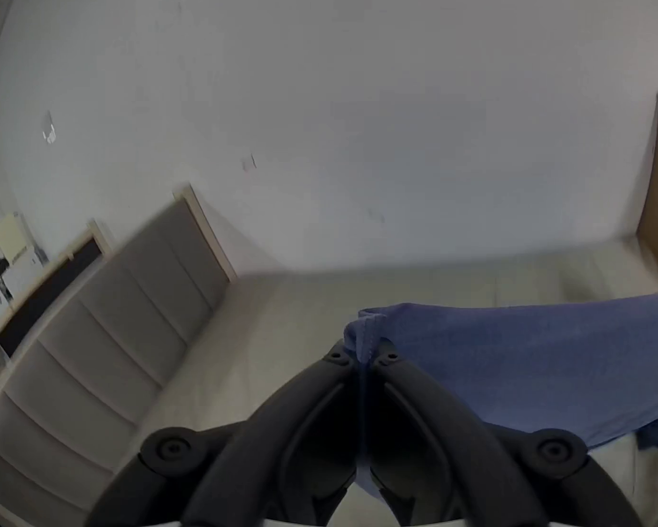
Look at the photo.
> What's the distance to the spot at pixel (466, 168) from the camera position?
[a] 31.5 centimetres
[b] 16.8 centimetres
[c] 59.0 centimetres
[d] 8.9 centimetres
c
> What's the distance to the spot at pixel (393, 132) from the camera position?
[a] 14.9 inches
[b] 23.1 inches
b
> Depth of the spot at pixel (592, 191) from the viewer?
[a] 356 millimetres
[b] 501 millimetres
b
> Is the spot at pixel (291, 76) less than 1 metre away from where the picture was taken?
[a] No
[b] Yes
b
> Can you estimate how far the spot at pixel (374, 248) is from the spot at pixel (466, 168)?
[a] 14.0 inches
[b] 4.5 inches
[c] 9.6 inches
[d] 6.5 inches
a
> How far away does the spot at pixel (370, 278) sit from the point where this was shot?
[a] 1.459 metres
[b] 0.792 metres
b
